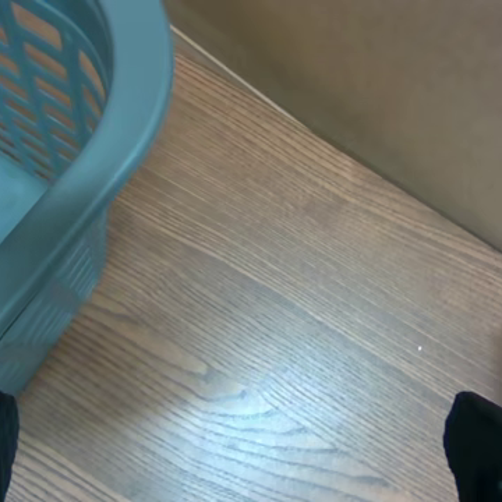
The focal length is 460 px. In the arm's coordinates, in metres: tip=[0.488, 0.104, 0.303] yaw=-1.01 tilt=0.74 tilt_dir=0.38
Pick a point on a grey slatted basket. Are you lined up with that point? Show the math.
Grey slatted basket: at (41, 74)
Spot straight below the gripper: (166, 386)
Error right in the image: about -0.080 m
Error up in the image: about 0.160 m
Image right, in the arm's axes = (cos(yaw), sin(yaw)) = (cos(-1.01), sin(-1.01)) = (0.532, -0.847)
Image up, in the arm's axes = (-sin(yaw), cos(yaw)) = (0.847, 0.532)
Move = error right * image right + error up * image up = -0.080 * (0.532, -0.847) + 0.160 * (0.847, 0.532) = (0.093, 0.153) m
Target = tip + move = (0.488, 0.104) + (0.093, 0.153) = (0.581, 0.257) m
Length of the move = sqrt(0.093^2 + 0.153^2) = 0.179 m
Lined up (within 0.02 m)? 0.179 >= 0.02, so no
